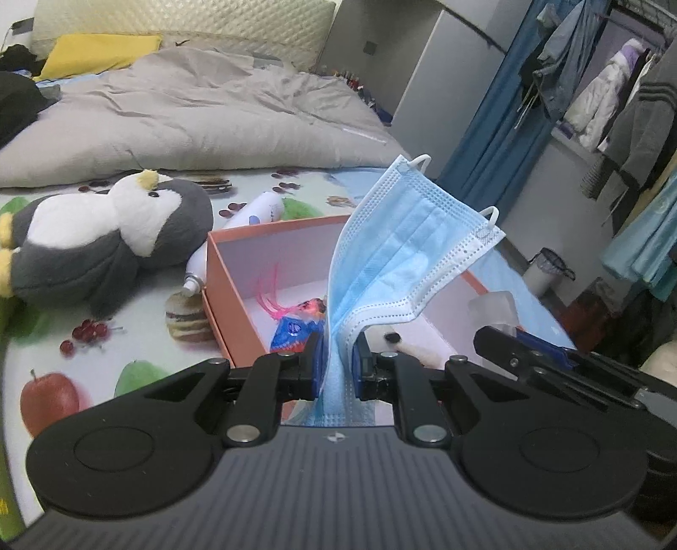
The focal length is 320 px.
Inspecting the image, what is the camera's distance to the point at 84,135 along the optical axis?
0.45 meters

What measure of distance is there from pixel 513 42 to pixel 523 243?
5.088ft

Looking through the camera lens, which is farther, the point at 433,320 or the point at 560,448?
the point at 433,320

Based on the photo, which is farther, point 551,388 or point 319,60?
point 319,60

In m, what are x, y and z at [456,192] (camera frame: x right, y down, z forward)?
(0.951, -0.589, 2.380)

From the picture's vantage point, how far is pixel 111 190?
0.33 meters

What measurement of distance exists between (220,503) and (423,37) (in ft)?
6.86

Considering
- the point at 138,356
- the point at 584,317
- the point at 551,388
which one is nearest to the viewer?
the point at 551,388

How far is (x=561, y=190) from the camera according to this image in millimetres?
1767

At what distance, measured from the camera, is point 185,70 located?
816 millimetres

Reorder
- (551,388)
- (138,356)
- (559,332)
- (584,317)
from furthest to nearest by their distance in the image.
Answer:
(584,317), (559,332), (138,356), (551,388)

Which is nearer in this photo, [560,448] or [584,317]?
[560,448]

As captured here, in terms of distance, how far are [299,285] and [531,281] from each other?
6.326ft

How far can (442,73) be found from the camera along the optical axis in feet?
5.52

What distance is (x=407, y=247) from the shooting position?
0.591 ft

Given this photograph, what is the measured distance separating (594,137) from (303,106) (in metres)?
1.33

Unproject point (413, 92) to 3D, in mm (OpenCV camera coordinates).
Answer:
(472, -1084, 1729)

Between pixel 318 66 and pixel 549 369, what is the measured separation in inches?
84.51

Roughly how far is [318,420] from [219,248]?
9.61 inches

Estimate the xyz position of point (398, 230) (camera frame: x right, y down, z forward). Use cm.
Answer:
(3.6, -2.1, 18.4)

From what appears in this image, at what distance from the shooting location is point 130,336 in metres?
0.31

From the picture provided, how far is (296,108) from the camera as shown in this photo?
91.6cm

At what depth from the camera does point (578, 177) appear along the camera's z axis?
163.6 cm
